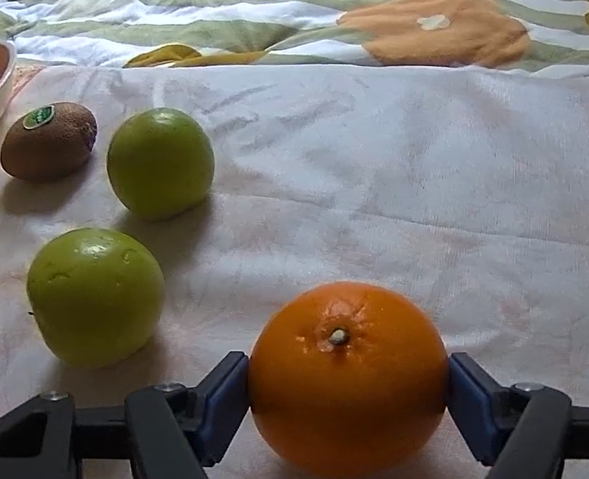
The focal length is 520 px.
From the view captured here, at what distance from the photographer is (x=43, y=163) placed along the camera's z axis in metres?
0.271

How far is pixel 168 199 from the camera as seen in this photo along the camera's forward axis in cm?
23.8

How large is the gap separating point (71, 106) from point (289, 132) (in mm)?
130

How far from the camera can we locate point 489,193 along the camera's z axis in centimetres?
23.6

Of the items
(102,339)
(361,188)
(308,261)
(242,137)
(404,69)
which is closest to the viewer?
(102,339)

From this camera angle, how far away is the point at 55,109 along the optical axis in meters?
0.275

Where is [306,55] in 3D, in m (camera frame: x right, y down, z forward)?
(0.014, -0.243, 0.665)

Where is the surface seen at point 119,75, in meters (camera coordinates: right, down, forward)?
(-0.129, -0.119, 0.355)

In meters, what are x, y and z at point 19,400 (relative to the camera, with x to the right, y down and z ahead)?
(-0.119, 0.068, 0.195)

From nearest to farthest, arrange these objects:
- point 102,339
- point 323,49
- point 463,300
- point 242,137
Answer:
point 102,339 < point 463,300 < point 242,137 < point 323,49

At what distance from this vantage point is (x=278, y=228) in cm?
23.9

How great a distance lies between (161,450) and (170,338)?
0.135 metres

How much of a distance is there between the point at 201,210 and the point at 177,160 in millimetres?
31

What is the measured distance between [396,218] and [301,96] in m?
0.115

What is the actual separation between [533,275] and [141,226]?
18.3 cm

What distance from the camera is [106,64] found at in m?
0.778

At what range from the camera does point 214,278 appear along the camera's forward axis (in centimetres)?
22.5

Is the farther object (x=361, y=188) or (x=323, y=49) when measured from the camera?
(x=323, y=49)

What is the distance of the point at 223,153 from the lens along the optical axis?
10.97 inches

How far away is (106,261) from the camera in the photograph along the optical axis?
0.179 metres

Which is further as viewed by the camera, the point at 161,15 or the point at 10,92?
the point at 161,15

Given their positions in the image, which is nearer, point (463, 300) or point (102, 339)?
point (102, 339)

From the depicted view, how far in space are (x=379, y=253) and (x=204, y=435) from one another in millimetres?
141
